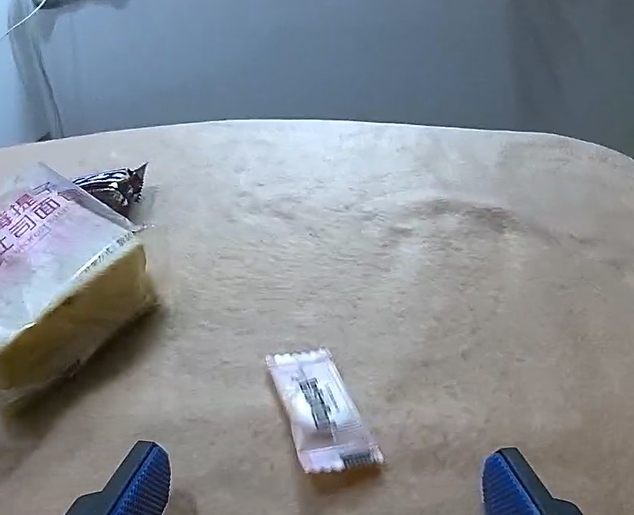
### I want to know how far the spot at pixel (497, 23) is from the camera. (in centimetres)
63.0

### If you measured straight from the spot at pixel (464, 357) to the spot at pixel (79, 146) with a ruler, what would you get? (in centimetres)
33.7

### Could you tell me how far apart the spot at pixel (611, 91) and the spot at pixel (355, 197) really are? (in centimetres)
68.1

